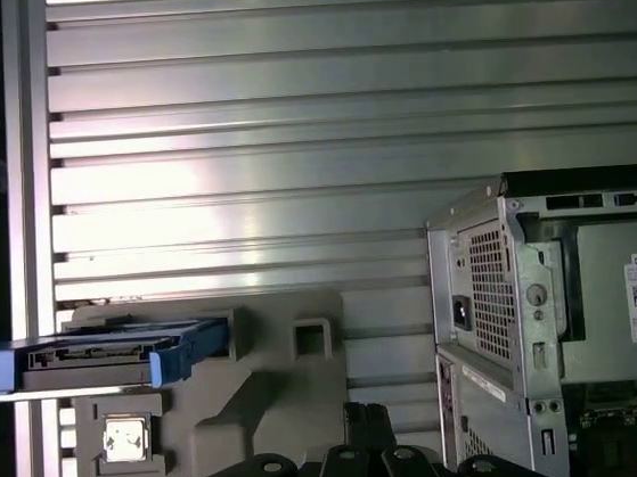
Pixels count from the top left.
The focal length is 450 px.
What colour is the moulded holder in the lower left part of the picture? The moulded holder is grey.
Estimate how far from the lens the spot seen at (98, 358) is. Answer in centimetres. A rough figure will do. 22 cm
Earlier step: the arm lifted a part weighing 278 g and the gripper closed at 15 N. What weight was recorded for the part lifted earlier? The part weighed 278 g.
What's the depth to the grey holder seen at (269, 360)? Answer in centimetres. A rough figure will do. 36 cm
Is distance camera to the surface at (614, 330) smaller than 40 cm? Yep
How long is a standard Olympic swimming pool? 50 metres
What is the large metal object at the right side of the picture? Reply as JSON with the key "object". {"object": "computer case"}
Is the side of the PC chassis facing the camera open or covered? Open
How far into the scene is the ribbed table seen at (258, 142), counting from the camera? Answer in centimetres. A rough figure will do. 38 cm
